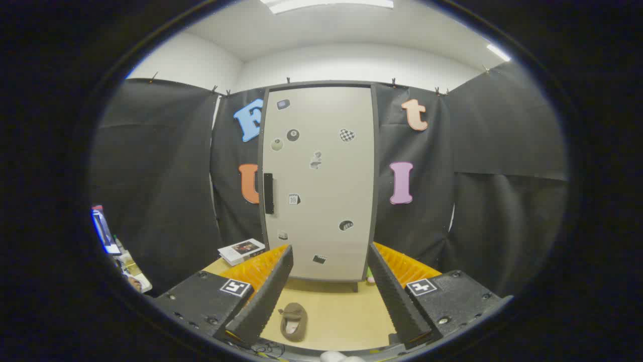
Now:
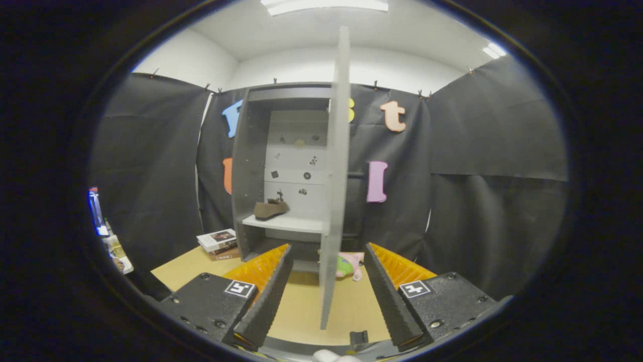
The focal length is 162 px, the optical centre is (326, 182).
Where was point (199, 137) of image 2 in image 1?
[210, 143]
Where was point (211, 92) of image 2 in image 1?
[219, 95]
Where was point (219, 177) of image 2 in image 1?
[236, 184]
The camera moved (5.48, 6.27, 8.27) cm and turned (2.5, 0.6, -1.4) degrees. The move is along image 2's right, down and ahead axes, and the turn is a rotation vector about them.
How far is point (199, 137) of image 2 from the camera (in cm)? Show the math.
Match in image 1: (210, 143)
Lens distortion: too large to triangulate
Depth by eye ≈ 90.6 cm
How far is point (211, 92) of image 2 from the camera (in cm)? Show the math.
Match in image 1: (219, 95)
Lens distortion: too large to triangulate
Depth by eye ≈ 86.1 cm
